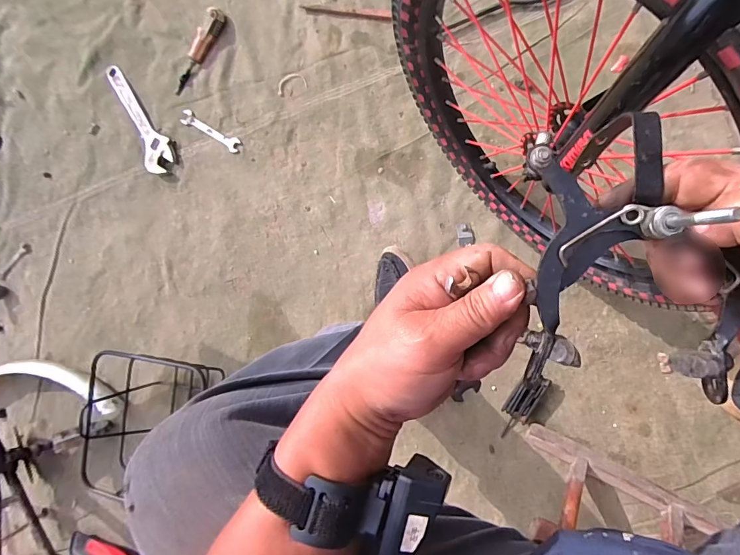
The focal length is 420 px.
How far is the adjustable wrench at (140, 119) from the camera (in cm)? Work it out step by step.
Opposite edges: (117, 66), (162, 174)
Actual size across the line of sight: about 24.0 cm
Size in the image = sqrt((162 - 117)^2 + (174 - 66)^2) = 117 px
Distance = focal length * actual size / size in the image = 420 * 24.0 / 117 = 86.2 cm
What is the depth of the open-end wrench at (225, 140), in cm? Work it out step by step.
Opposite edges: (182, 114), (241, 149)
Actual size across the line of sight: about 13.6 cm
Size in the image = sqrt((241 - 182)^2 + (149 - 114)^2) = 69 px
Distance = focal length * actual size / size in the image = 420 * 13.6 / 69 = 82.8 cm
